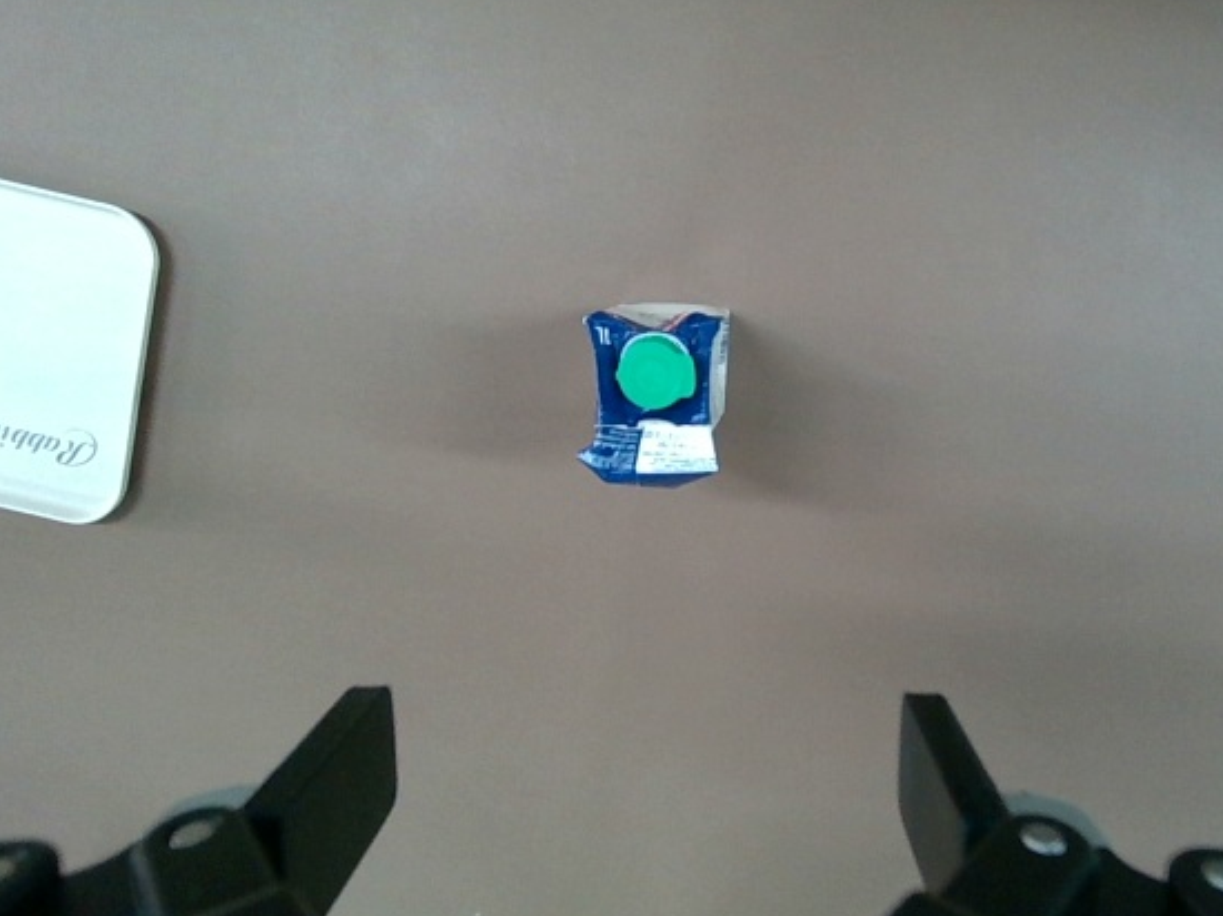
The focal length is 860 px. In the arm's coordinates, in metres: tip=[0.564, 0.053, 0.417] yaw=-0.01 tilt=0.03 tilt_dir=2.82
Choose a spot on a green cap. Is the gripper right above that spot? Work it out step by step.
Green cap: at (654, 365)
Spot straight below the gripper: (711, 424)
Error right in the image ≈ -0.020 m
Error up in the image ≈ 0.053 m
Image right, in the arm's axes = (cos(yaw), sin(yaw)) = (cos(-0.01), sin(-0.01)) = (1.000, -0.010)
Image up, in the arm's axes = (-sin(yaw), cos(yaw)) = (0.010, 1.000)
Move = error right × image right + error up × image up = -0.020 × (1.000, -0.010) + 0.053 × (0.010, 1.000) = (-0.019, 0.053) m
Goal = tip + move = (0.564, 0.053) + (-0.019, 0.053) = (0.545, 0.106) m
Distance to move = √((-0.019)² + 0.053²) = 0.056 m
Lined up (within 0.02 m)? 0.056 ≥ 0.02, so no
